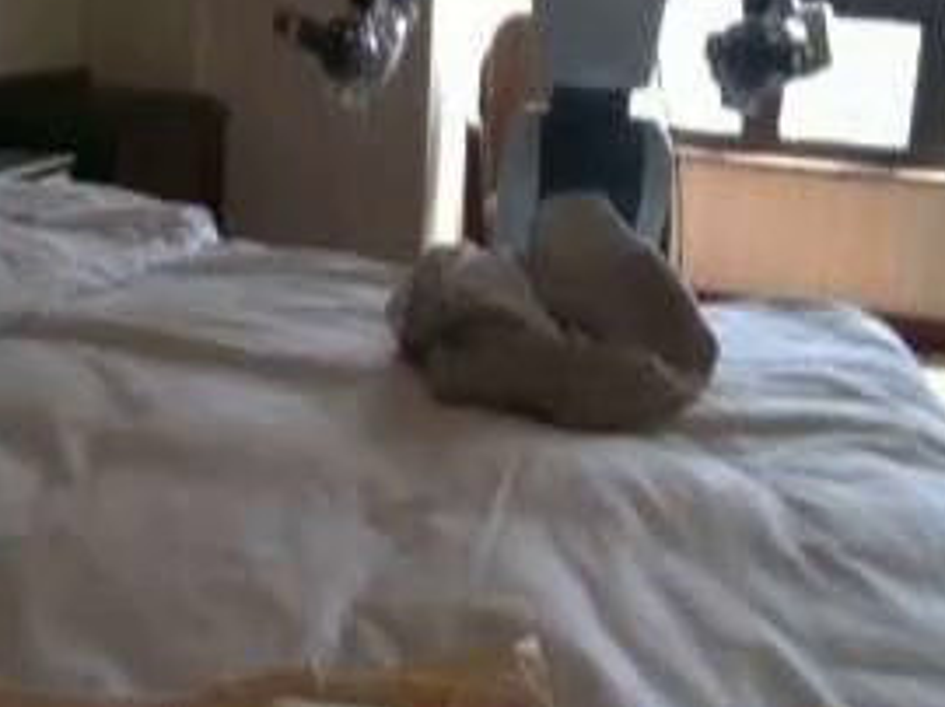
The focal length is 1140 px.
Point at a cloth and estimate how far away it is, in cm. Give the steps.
Location: (491, 348)
Opposite edges: (432, 385), (679, 279)
Span in the image = sqrt((679 - 432)^2 + (385 - 279)^2) = 269 px
Real span: about 28.7 cm
Distance from the camera = focal length * real span / span in the image = 1140 * 28.7 / 269 = 121.6 cm
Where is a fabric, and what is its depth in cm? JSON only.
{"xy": [43, 439], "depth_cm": 98.4}
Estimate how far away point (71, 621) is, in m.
0.737
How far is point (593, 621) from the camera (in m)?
0.741
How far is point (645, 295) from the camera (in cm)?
124.6
